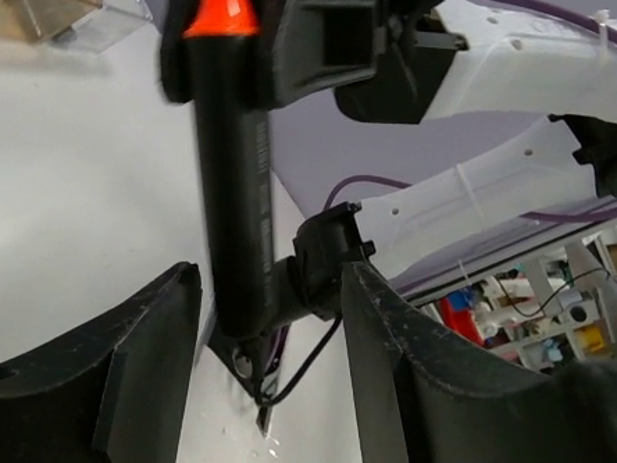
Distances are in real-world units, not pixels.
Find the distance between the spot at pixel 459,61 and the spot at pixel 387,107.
That's roughly 48 mm.
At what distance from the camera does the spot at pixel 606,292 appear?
838 mm.
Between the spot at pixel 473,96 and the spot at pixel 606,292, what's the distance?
Close to 640 mm.
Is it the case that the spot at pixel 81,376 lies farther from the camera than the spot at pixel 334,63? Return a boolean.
false
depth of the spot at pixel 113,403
Roughly 80 mm.
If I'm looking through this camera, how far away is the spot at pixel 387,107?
That's 306 mm.
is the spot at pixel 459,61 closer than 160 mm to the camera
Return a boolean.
false
